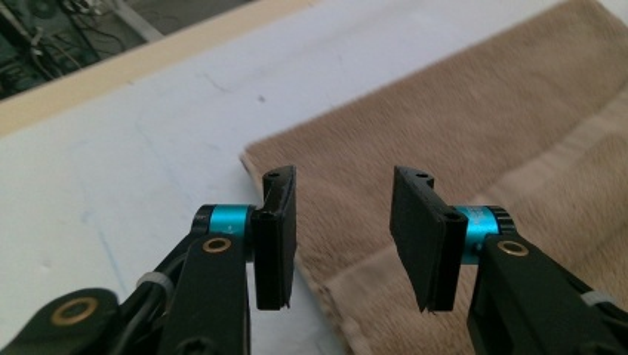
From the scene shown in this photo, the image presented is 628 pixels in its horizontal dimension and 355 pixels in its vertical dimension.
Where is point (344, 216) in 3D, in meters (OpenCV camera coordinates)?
(0.019, 0.024, 0.201)

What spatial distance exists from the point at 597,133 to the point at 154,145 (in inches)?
12.64

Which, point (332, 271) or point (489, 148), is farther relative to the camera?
point (489, 148)

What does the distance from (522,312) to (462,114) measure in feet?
0.718

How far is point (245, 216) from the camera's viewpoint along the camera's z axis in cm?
8.2

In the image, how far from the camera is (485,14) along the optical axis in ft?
1.064

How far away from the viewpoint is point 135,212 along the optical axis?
0.209 meters

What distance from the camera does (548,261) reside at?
0.065 metres

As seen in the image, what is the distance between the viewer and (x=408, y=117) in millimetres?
244

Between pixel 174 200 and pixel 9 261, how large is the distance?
100 mm

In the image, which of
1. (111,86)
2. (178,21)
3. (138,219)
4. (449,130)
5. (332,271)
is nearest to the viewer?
(332,271)

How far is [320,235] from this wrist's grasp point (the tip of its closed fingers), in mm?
85

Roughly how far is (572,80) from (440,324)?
0.760ft

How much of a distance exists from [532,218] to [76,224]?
28.4cm

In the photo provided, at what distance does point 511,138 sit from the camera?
0.231m

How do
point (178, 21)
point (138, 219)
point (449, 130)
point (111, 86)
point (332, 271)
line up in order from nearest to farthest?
1. point (332, 271)
2. point (138, 219)
3. point (449, 130)
4. point (111, 86)
5. point (178, 21)

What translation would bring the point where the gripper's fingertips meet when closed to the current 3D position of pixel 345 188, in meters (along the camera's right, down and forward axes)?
(0.011, 0.000, 0.099)

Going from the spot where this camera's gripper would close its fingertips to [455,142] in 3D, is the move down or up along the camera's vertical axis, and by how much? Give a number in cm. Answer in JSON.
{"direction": "up", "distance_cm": 3.3}

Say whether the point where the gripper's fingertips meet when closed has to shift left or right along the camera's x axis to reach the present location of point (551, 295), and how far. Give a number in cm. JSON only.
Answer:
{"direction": "right", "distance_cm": 3.2}

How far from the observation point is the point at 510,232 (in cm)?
7.8

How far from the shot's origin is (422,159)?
0.729ft

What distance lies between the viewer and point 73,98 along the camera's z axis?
0.910 feet

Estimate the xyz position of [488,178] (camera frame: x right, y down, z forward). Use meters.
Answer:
(0.115, 0.000, 0.212)

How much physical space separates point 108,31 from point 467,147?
5.710 ft

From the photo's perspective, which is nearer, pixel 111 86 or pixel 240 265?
pixel 240 265

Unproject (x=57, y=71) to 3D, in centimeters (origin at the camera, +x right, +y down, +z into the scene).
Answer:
(-100.2, -41.3, 124.2)

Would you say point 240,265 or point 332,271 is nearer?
point 240,265
